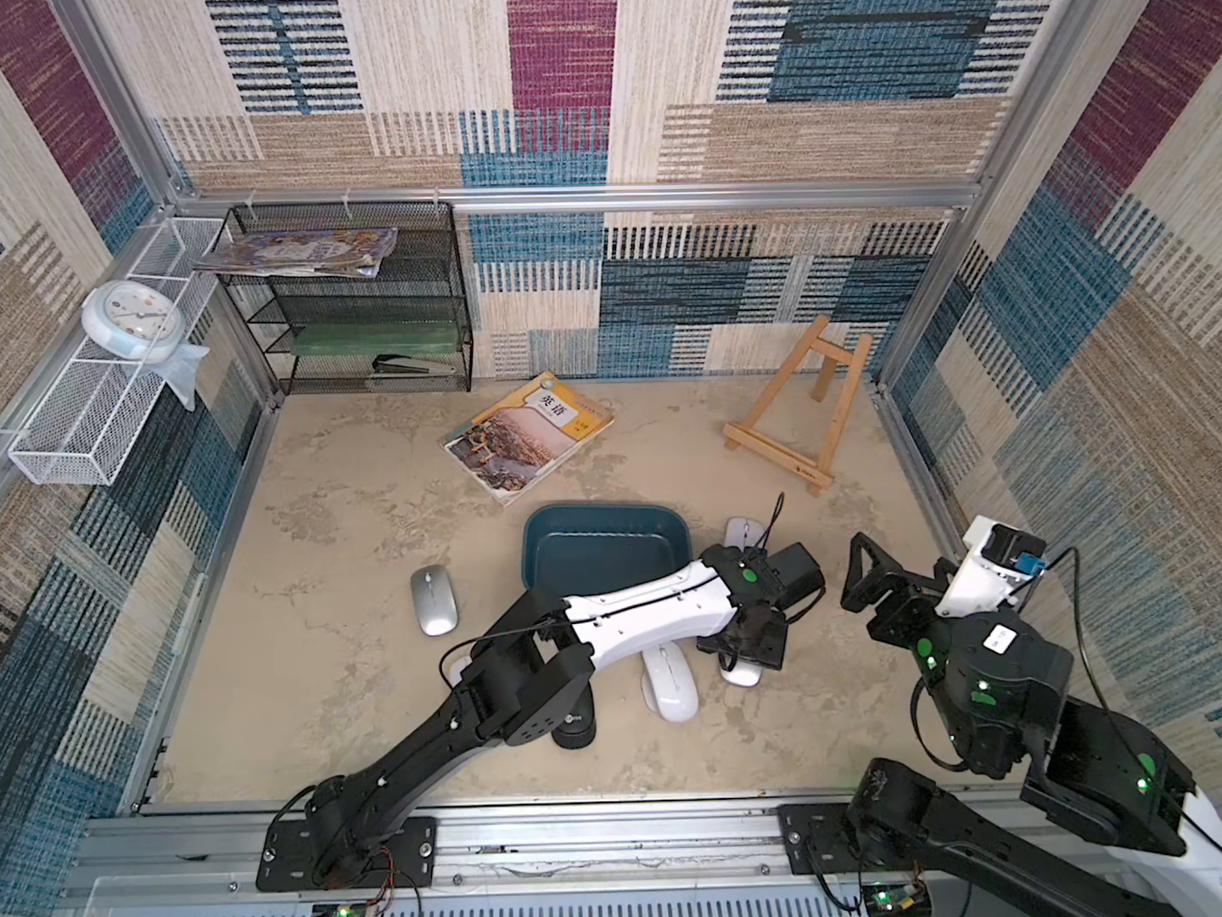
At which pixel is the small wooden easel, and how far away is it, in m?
(763, 447), 1.065 m
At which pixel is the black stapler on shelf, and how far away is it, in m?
(384, 362), 1.115 m
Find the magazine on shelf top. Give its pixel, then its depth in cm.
(353, 250), 88.7 cm
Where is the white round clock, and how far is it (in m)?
(142, 322), 0.766 m
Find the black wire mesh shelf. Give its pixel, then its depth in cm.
(403, 327), 113.8 cm
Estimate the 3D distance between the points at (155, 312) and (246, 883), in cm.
67.4
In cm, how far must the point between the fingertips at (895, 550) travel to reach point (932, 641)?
12.4
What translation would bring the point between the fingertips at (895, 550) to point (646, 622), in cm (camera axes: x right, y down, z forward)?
-25.7, 6.0, -4.5
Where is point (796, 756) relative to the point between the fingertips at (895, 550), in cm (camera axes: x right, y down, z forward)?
-3.7, 28.8, 16.7
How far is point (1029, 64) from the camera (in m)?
0.83
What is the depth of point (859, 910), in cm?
71.2
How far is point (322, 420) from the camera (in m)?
1.19
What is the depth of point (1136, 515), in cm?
73.5
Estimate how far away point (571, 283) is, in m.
1.11
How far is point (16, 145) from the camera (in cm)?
68.5
